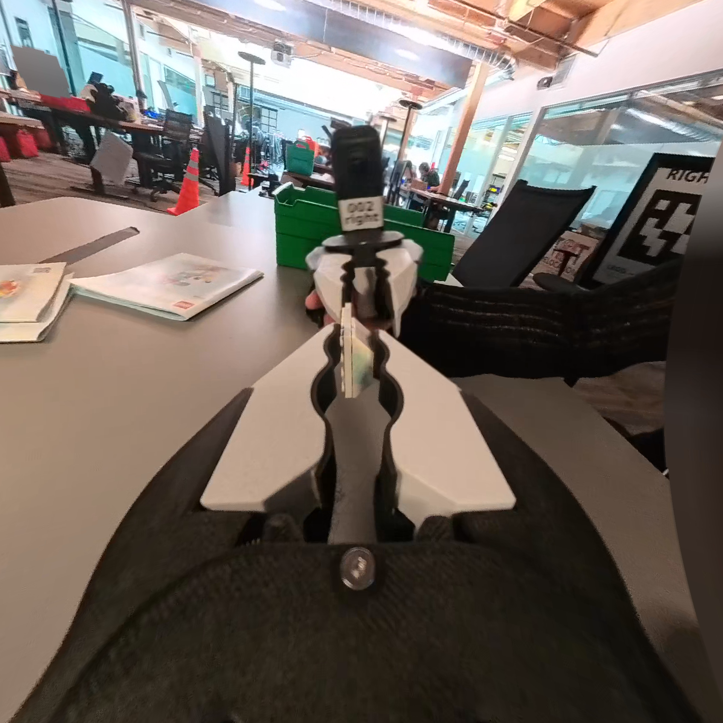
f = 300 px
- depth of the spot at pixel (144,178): 12.8 ft
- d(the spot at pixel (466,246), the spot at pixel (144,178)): 15.2 ft
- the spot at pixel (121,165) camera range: 10.5 ft
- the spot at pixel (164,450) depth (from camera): 0.6 ft
